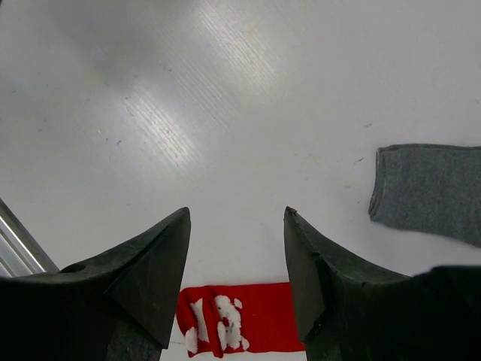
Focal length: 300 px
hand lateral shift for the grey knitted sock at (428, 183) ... 18 centimetres to the right
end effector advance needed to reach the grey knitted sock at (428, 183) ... 10 centimetres
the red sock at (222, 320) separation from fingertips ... 24 centimetres
